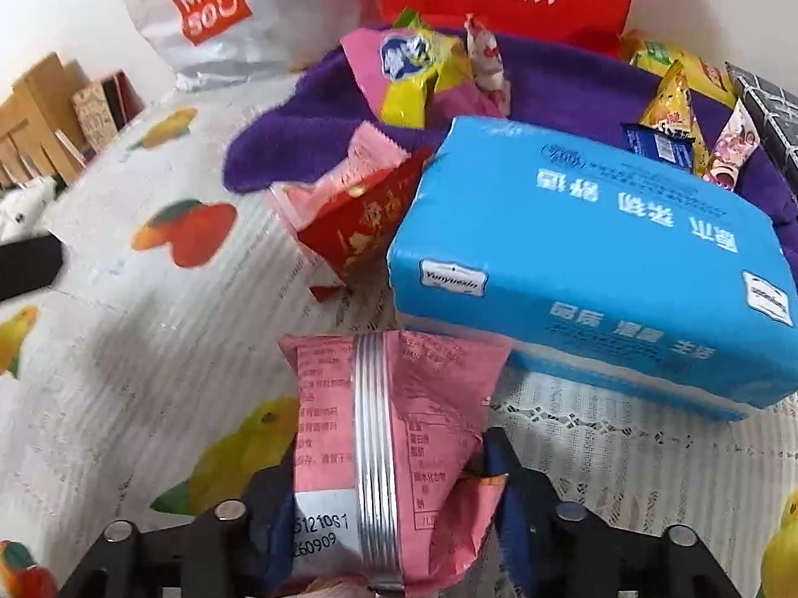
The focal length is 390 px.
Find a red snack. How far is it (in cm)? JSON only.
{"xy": [362, 222], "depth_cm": 12.6}
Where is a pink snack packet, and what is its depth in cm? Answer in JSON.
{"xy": [393, 431], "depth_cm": 8.9}
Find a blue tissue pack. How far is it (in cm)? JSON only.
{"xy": [603, 260], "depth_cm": 10.0}
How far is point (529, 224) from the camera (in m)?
0.108
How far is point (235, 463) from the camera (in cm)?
13.5
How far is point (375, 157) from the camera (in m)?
0.172
